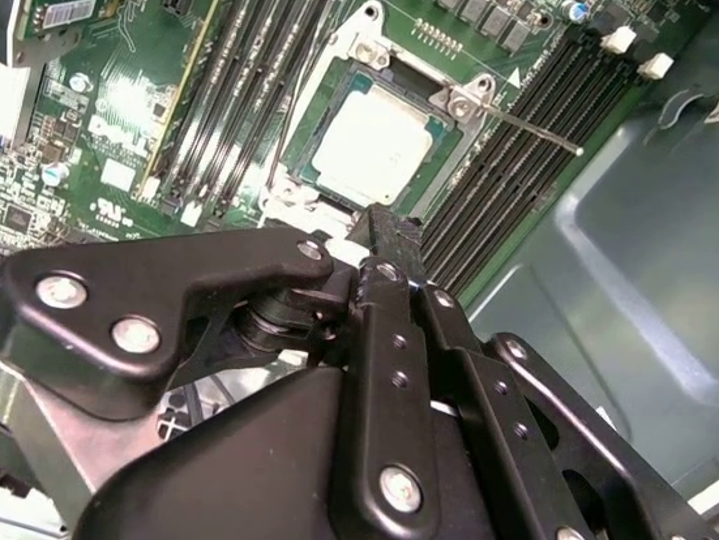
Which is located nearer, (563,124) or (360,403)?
(360,403)

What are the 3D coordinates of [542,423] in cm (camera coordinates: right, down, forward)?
(3.9, 3.3, 11.0)

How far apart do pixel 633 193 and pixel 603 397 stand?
8.8cm

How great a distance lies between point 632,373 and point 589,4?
0.468ft

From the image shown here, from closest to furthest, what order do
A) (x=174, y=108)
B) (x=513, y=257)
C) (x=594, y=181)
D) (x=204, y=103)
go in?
(x=174, y=108) → (x=204, y=103) → (x=594, y=181) → (x=513, y=257)

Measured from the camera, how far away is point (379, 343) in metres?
0.091

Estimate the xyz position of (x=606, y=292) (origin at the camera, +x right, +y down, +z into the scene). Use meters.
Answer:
(0.094, 0.009, 0.199)

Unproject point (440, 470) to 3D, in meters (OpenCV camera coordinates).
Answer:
(0.012, 0.031, 0.080)

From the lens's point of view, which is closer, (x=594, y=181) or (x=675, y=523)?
(x=675, y=523)

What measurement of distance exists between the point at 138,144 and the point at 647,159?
0.218 meters

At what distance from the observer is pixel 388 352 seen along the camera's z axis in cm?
9.0

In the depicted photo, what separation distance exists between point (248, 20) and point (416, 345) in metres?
0.161

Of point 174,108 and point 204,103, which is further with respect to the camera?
point 204,103

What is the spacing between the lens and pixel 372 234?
0.152m

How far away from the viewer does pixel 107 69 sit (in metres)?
0.209

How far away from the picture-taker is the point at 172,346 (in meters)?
0.070

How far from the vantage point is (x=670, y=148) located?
206mm

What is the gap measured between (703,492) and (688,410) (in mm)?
28

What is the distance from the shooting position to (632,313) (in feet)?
0.605

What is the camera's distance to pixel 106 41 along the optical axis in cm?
20.4

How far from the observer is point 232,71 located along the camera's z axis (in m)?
0.209

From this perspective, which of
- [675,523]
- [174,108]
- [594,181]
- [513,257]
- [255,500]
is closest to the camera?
[255,500]

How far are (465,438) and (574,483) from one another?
0.031 meters
